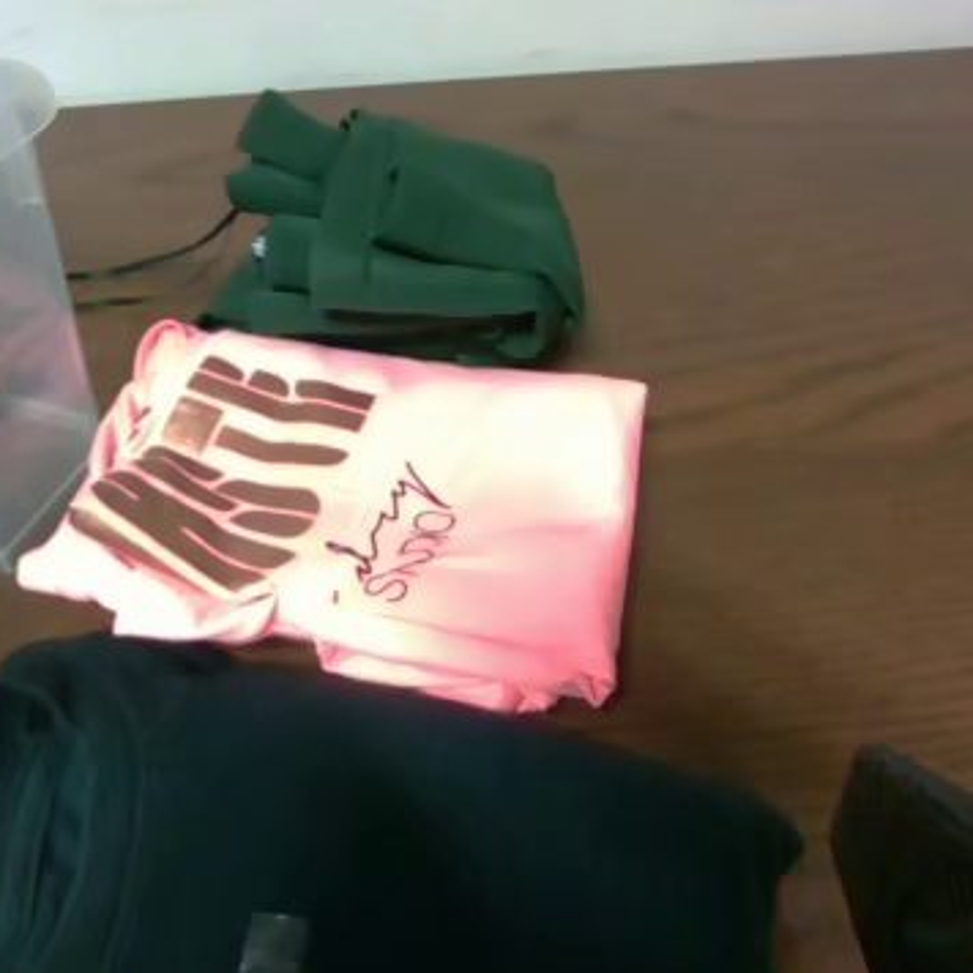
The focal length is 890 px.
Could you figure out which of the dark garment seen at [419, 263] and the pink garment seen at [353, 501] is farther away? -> The dark garment
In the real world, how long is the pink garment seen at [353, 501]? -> 6.4 in
